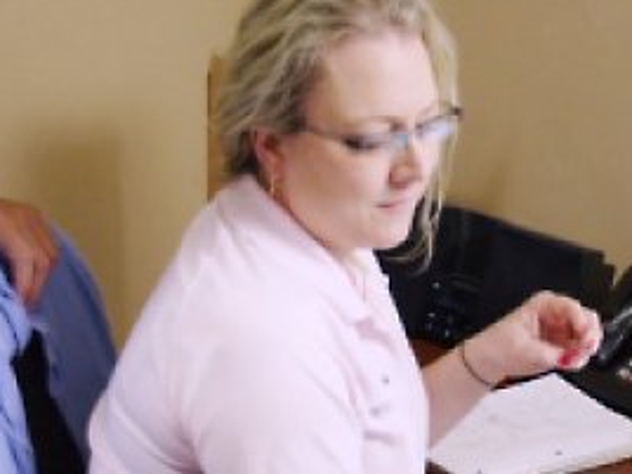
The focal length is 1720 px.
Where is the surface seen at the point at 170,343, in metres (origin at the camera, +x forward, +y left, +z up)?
(1.53, 0.13, -0.09)

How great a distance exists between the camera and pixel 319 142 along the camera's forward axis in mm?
1584

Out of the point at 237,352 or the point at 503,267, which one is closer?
the point at 237,352

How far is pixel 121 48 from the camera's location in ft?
9.08

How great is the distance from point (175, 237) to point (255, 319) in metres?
1.50

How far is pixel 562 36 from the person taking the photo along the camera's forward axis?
236cm

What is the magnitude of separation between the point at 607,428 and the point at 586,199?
50 cm

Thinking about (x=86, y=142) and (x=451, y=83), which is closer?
(x=451, y=83)

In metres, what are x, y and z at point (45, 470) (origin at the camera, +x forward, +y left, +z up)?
(1.74, 0.27, -0.24)

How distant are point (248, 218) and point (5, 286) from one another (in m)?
0.26

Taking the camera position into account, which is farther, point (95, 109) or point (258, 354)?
point (95, 109)

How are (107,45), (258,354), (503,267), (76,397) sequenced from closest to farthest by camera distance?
1. (258,354)
2. (76,397)
3. (503,267)
4. (107,45)

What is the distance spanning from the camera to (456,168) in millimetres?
2602

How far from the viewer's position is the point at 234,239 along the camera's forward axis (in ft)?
5.18

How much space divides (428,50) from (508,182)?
36.5 inches

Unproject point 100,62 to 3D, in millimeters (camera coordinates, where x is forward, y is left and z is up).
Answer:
(2752, 347, 281)

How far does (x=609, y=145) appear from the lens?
2.35 metres

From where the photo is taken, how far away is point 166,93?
2871 millimetres

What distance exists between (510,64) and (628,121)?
8.4 inches

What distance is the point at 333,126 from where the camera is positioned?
1577mm

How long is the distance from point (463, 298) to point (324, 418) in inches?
34.3

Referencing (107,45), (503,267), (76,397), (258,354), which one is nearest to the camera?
(258,354)

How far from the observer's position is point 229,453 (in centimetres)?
146
